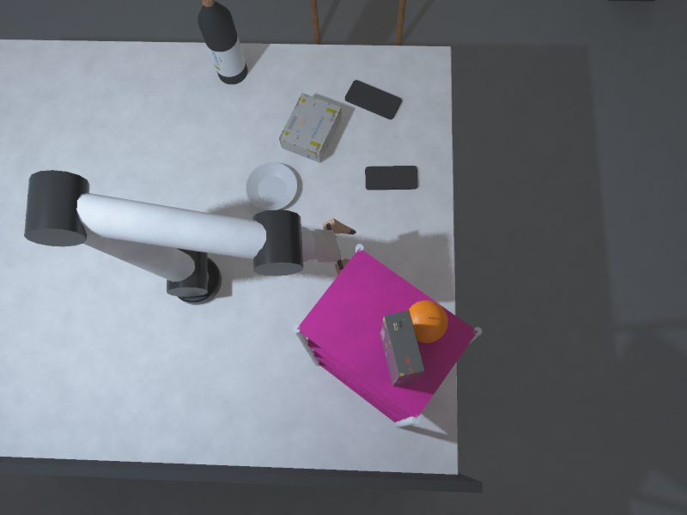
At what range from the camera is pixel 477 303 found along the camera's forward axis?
2456 mm

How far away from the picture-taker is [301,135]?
1626mm

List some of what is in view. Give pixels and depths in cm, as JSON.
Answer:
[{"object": "phone", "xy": [391, 178], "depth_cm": 164.0}, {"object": "box", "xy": [401, 348], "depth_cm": 84.4}, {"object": "bottle", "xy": [222, 42], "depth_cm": 156.2}, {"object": "plate", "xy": [270, 186], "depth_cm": 164.6}]

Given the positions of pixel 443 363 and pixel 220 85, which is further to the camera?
pixel 220 85

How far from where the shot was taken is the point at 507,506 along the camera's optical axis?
223.5 centimetres

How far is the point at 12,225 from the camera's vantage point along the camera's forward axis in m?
1.637

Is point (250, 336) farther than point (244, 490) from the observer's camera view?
No

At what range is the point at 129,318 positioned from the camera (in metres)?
1.555

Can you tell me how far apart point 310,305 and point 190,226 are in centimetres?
53.0

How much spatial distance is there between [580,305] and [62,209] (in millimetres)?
2049

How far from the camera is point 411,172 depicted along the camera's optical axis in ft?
5.390

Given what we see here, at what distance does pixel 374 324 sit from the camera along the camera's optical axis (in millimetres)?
1022

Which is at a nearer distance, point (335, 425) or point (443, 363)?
point (443, 363)

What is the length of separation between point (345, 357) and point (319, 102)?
88.1 cm

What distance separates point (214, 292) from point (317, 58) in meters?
0.754

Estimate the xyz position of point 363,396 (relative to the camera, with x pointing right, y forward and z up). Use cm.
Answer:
(4.9, 146.7, -33.9)

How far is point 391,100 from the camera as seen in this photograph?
170.8 centimetres

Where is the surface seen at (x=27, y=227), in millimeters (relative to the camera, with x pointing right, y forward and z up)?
(-531, 1007, 50)
